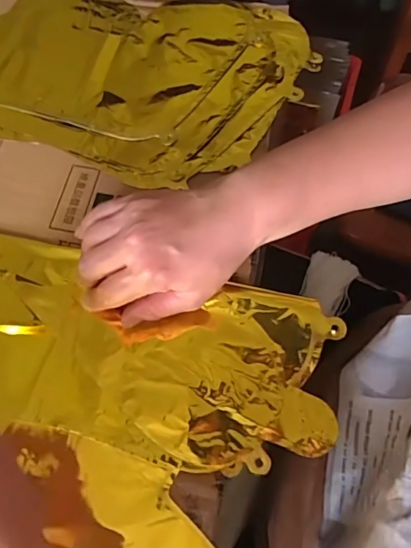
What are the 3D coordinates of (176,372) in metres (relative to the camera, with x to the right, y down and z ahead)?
(-0.022, 0.065, 0.336)

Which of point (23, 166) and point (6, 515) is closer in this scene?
point (6, 515)

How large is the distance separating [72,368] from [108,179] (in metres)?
0.161

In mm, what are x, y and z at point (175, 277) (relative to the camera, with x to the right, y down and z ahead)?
(-21, -1, 300)

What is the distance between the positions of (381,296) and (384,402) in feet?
0.697

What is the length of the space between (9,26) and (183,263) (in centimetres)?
38.8

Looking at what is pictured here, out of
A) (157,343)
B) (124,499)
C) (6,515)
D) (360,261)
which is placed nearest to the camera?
(6,515)

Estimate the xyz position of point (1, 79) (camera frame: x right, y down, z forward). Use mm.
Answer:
(-227, -218, 474)

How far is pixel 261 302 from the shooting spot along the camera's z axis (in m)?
0.357

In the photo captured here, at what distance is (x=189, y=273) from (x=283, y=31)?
317mm

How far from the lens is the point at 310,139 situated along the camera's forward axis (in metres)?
0.323

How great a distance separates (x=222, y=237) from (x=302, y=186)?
6.7 cm

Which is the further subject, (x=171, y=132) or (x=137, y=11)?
(x=137, y=11)

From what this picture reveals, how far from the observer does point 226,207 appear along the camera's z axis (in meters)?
0.307

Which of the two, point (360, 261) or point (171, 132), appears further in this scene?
point (360, 261)

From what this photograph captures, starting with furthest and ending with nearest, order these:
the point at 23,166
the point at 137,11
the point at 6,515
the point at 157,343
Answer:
the point at 137,11
the point at 23,166
the point at 157,343
the point at 6,515

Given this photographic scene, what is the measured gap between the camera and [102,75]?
1.467ft

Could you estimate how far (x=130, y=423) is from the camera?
0.324 meters

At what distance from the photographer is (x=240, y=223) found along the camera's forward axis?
31.0cm

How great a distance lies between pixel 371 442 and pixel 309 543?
95mm

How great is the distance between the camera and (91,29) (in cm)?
46.9

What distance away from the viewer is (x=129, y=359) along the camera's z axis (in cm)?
34.0

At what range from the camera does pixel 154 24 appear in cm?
47.0
